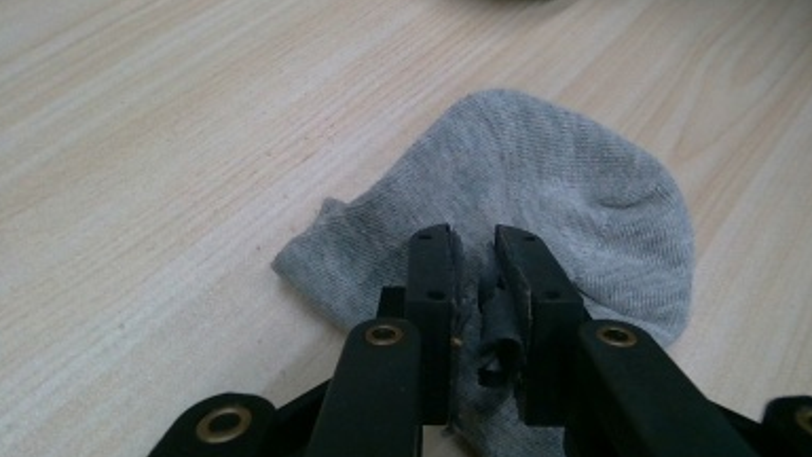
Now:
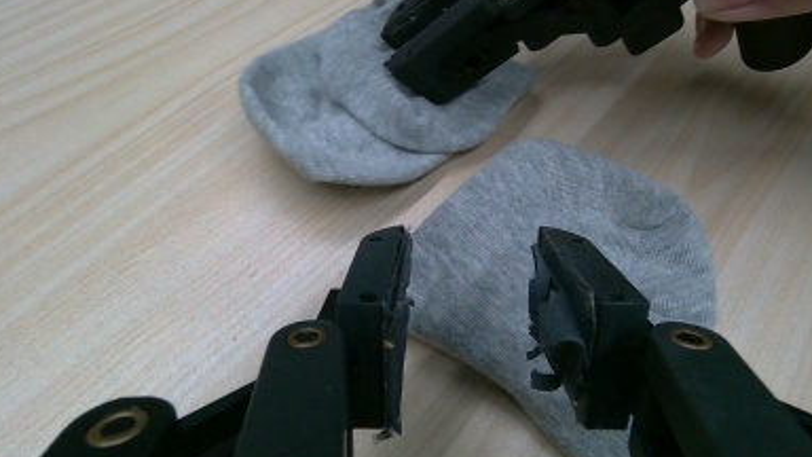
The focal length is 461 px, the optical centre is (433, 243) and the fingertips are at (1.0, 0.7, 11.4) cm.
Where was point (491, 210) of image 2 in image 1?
[435, 187]
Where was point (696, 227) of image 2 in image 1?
[677, 208]
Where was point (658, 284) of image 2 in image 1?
[622, 278]
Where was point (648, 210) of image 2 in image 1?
[624, 184]
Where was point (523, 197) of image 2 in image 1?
[470, 169]
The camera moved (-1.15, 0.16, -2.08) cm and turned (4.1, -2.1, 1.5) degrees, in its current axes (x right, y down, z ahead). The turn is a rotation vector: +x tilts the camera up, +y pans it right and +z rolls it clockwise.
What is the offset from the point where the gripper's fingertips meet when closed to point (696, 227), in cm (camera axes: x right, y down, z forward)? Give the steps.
Same point in image 1: (677, 208)
Lens distortion: small
With the camera's turn undone = (677, 208) rotated by (-4.1, 2.1, -1.5) degrees = (698, 234)
Disparity in y = 234 - 227 = 7 px, too small to triangulate
Estimated depth ~ 14.3 cm
Right of the camera = (x - centre x) * depth / focal length = (696 - 433) * 14.3 / 461 = 8.2 cm
Down from the camera = (y - centre y) * depth / focal length = (227 - 243) * 14.3 / 461 = -0.5 cm
Offset = (right, down, depth) - fingertips = (8.2, -0.5, 14.3) - (1.0, 0.7, 11.4) = (7.2, -1.2, 2.9) cm
Between the fingers? no
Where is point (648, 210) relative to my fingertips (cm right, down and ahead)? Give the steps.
Same point in image 1: (624, 184)
Lens distortion: small
With the camera's turn undone = (624, 184) rotated by (-4.1, 2.1, -1.5) degrees = (641, 211)
Disparity in x = 641 - 648 = -7 px, too small to triangulate
Estimated depth ~ 14.1 cm
Right of the camera = (x - centre x) * depth / focal length = (648 - 433) * 14.1 / 461 = 6.6 cm
Down from the camera = (y - centre y) * depth / focal length = (210 - 243) * 14.1 / 461 = -1.0 cm
Offset = (right, down, depth) - fingertips = (6.6, -1.0, 14.1) - (1.0, 0.7, 11.4) = (5.6, -1.7, 2.7) cm
Between the fingers? no
